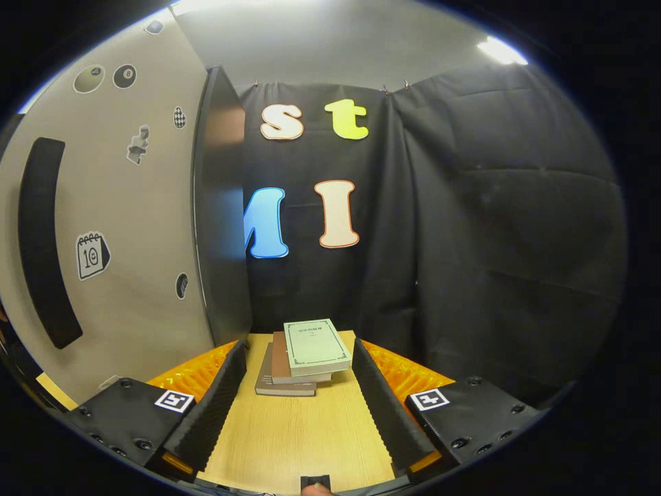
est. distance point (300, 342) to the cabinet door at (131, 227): 51 cm
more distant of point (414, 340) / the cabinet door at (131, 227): point (414, 340)
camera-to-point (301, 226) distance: 83 cm
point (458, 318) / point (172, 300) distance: 78 cm
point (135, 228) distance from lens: 17 cm
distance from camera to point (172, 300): 24 cm
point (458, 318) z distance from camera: 62 cm
